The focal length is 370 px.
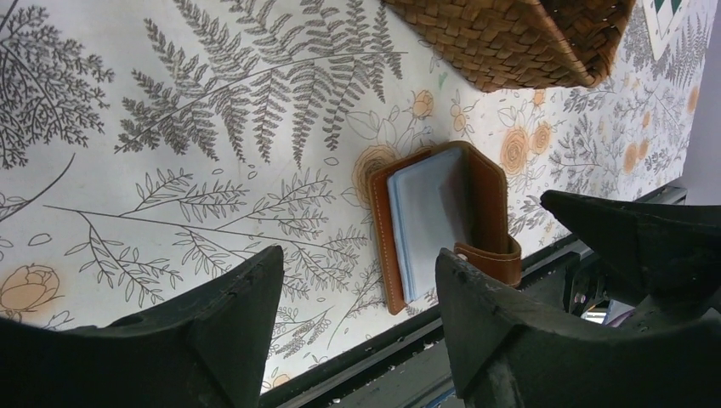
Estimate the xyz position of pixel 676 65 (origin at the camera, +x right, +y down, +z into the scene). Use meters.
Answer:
(0.420, -0.191, 0.484)

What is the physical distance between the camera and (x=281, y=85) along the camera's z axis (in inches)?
7.16

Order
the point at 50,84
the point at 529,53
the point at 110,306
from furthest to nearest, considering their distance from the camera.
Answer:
the point at 529,53
the point at 110,306
the point at 50,84

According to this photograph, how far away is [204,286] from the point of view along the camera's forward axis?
0.099m

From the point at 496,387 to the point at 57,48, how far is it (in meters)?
0.178

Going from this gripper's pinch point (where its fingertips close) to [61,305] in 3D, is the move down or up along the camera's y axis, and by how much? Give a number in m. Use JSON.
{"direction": "down", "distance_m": 0.021}

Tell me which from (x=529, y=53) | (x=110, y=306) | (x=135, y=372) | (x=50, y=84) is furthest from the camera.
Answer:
(x=529, y=53)

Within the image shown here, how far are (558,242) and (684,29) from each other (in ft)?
1.155

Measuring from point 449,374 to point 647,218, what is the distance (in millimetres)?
210

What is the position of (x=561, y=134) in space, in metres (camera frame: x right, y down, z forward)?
(0.192, -0.070, 0.349)

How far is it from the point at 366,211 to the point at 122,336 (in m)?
0.183

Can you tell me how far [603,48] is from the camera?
0.215 m

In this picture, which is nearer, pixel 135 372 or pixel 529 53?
pixel 135 372

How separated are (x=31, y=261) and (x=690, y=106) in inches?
30.61

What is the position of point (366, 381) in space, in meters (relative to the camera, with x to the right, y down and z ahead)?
(0.003, 0.125, 0.262)

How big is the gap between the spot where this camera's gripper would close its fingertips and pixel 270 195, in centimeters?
6.6

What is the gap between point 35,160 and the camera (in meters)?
0.134

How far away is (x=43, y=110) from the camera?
13.2cm

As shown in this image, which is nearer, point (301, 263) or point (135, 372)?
point (135, 372)

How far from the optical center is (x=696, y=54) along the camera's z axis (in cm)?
52.2

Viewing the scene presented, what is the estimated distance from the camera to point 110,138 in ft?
0.477

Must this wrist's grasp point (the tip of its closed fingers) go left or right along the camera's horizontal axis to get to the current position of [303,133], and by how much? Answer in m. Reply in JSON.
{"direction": "left", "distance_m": 0.029}

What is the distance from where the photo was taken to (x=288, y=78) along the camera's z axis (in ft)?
0.601

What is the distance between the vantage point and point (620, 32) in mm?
211

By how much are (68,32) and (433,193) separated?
194 millimetres

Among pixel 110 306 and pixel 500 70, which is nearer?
pixel 110 306

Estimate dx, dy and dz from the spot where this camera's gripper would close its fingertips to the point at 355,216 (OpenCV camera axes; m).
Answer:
(-0.002, -0.014, 0.077)
